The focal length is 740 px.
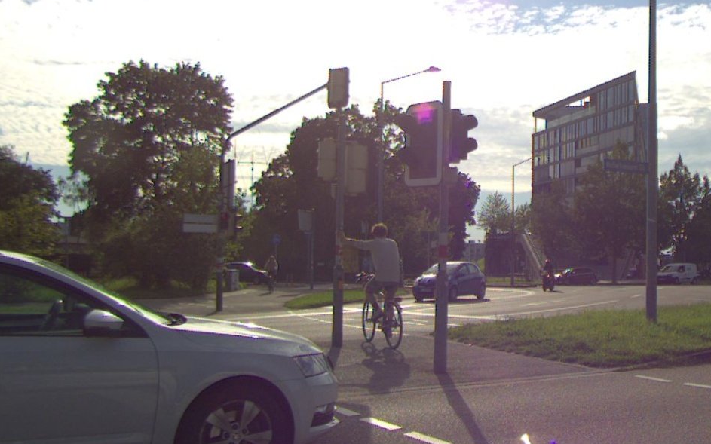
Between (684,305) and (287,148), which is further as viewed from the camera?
(287,148)

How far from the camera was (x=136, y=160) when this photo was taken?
70.7 metres

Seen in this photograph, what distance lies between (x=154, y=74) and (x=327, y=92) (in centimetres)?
5941

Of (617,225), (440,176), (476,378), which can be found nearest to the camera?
(476,378)

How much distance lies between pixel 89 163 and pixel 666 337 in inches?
2760

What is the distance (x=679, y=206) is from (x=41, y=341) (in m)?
73.7

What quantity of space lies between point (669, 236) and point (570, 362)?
6971 cm

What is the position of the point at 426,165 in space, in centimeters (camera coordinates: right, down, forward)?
(88, -66, 905)

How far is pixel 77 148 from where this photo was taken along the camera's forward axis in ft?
235

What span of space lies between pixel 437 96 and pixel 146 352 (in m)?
5.65

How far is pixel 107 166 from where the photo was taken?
78.5m

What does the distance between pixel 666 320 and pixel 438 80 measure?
19.8 ft

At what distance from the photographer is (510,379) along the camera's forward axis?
809 cm

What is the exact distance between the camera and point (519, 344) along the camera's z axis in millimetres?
10847

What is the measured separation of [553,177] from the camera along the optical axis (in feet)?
211

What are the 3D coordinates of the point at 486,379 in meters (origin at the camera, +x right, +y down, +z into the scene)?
(1.49, 1.71, 8.22)

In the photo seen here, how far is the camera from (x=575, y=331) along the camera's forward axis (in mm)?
11055

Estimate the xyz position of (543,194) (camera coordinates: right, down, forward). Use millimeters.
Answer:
(16687, -2457, 64300)

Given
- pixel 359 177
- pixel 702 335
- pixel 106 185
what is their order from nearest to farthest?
pixel 702 335 → pixel 359 177 → pixel 106 185

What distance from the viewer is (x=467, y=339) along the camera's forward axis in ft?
38.6

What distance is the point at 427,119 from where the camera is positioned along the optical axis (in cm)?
897

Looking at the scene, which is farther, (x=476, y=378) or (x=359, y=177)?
(x=359, y=177)

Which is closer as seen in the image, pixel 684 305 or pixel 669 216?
pixel 684 305
